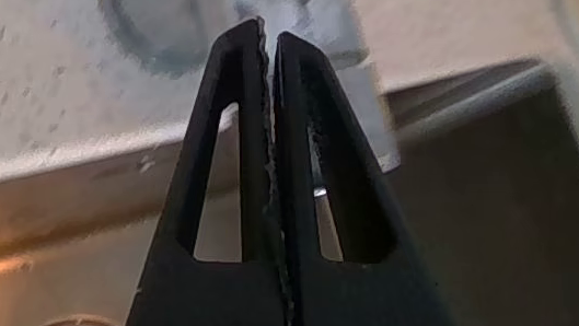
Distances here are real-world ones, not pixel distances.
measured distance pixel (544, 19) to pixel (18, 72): 31.0 cm.
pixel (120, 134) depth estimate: 23.4 cm.
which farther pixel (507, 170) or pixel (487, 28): Pixel (507, 170).
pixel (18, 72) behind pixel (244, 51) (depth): 9.1 cm.
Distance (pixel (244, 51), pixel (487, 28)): 28.5 cm.
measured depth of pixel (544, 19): 41.7 cm.
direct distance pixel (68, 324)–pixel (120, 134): 23.1 cm.
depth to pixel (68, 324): 42.4 cm.
